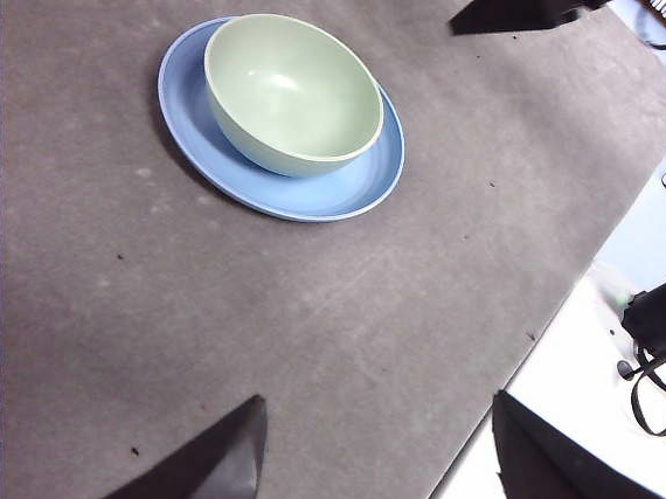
Decreasing the gripper's distance from the blue plate near [342, 193] requires a lateral move to the left.
Best lateral move for the gripper to line up with the bowl near [296, 102]: left.
